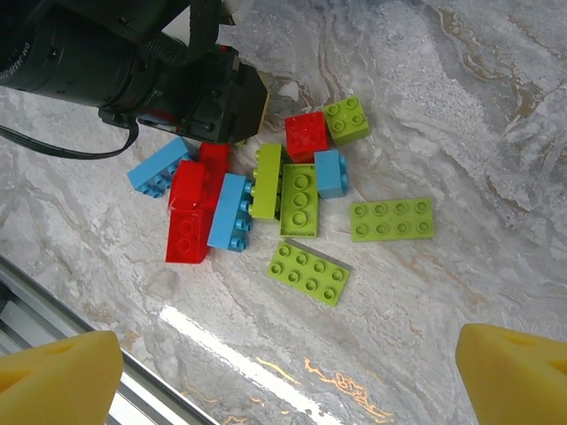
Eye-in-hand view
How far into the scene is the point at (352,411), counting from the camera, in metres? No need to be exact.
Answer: 0.27
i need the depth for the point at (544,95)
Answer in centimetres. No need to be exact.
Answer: 27
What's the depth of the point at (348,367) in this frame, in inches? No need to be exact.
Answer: 11
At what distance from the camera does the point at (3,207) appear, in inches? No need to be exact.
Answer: 16
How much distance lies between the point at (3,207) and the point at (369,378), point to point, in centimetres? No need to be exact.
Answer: 43
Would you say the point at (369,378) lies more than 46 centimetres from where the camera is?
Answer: No.
